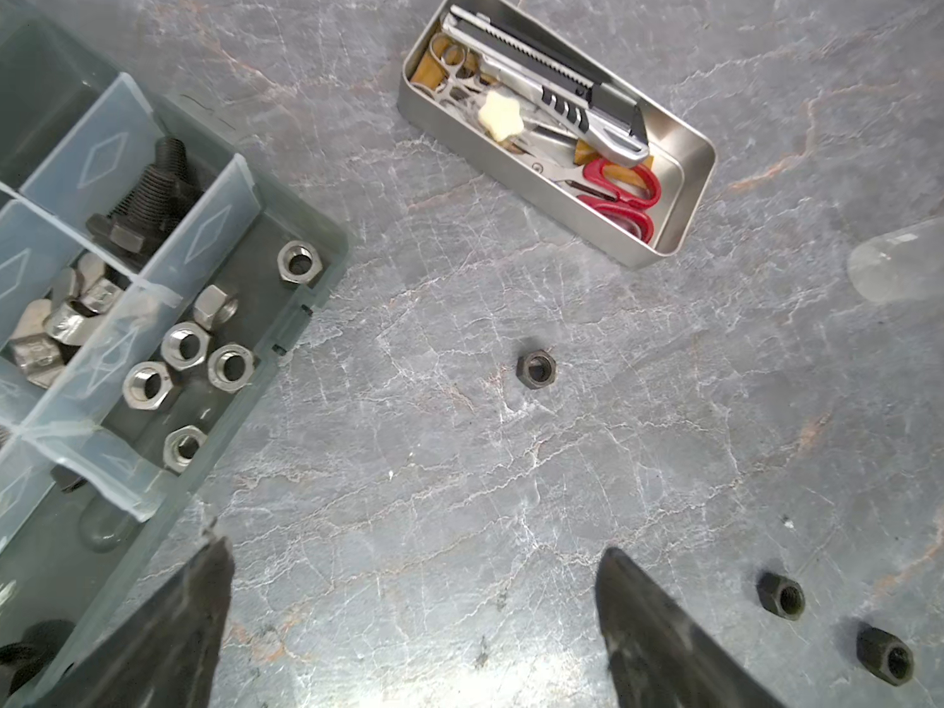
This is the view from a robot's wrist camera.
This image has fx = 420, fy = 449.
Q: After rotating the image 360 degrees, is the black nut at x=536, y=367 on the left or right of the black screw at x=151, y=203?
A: Right
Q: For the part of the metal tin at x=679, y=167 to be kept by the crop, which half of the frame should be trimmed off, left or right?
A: Left
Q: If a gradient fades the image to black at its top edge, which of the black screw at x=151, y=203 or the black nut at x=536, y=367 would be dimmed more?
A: The black screw
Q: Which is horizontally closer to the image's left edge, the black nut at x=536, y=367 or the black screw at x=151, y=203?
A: The black screw
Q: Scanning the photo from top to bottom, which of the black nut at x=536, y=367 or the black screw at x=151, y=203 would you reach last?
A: The black nut
